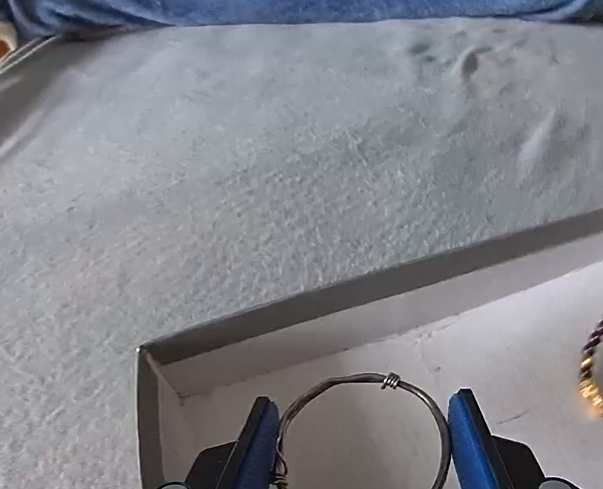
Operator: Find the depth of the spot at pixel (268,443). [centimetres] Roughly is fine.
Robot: About 10 centimetres from the camera.
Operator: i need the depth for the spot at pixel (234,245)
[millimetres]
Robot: Depth: 249 millimetres.
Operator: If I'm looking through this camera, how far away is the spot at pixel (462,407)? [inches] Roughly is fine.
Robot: Looks like 4 inches.
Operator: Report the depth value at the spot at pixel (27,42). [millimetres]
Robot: It's roughly 616 millimetres from the lens.
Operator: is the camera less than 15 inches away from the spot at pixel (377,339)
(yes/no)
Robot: Yes
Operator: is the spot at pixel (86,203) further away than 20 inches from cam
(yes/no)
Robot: No
